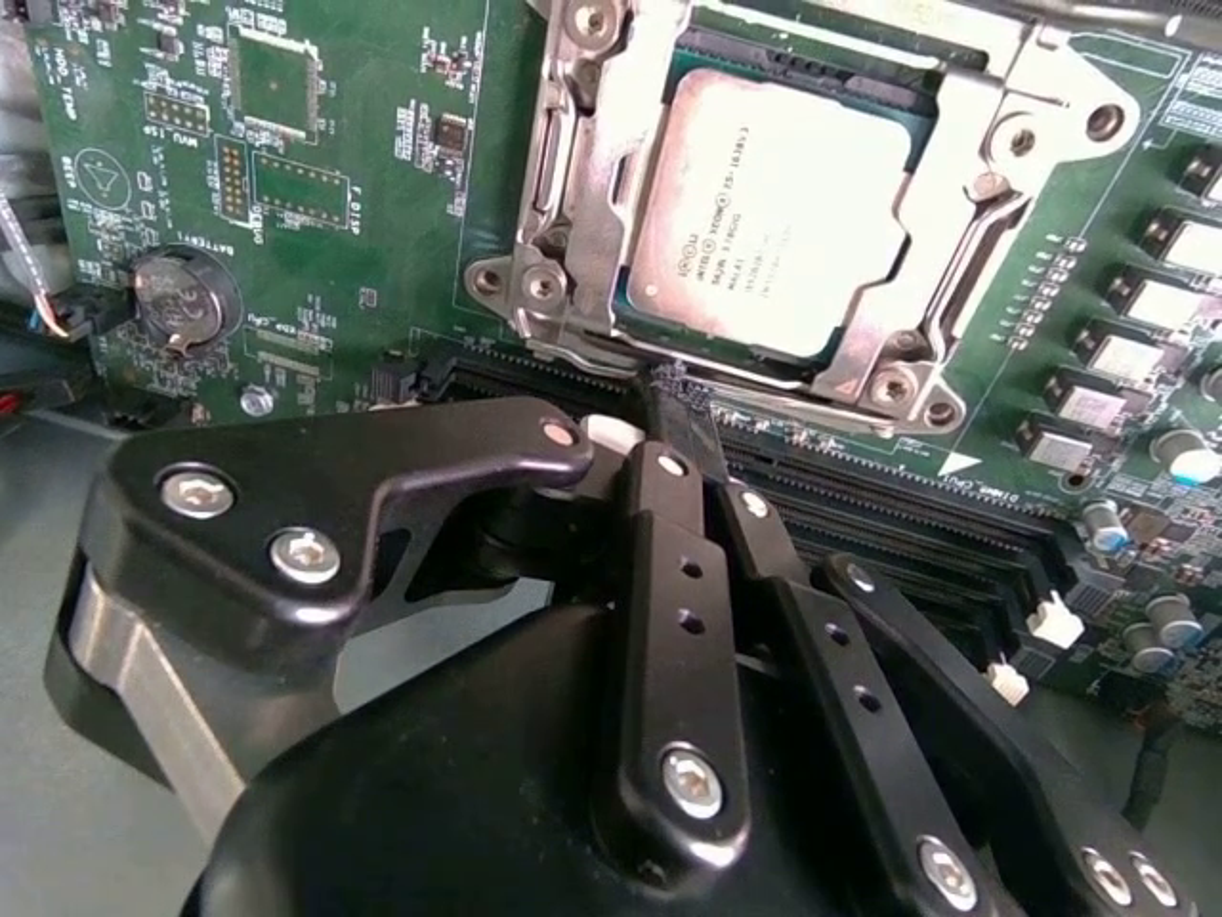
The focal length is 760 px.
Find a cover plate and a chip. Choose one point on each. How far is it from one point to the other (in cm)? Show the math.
Cover plate: pixel (573, 172), depth: about 13.2 cm
Chip: pixel (774, 211), depth: about 12.7 cm
Offset across the image: about 3.5 cm
Depth offset = 13.2 - 12.7 = 0.5 cm
Total distance = sqrt(offset across the image^2 + depth offset^2) = sqrt(3.5^2 + 0.5^2) = 3.5 cm
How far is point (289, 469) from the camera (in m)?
0.08
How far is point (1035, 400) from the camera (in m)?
0.14
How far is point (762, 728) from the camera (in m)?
0.08
